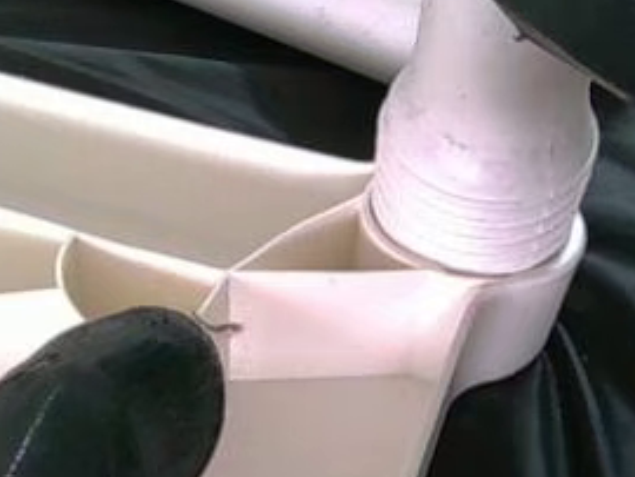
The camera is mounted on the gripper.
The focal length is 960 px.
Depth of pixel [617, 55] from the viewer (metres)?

0.129 metres

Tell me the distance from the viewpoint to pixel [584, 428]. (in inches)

9.1 inches

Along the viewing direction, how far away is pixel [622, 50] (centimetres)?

12.9 centimetres

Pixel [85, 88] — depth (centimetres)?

37.7 centimetres

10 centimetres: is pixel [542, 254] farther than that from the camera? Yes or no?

Yes

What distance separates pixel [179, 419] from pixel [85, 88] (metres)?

0.304 metres

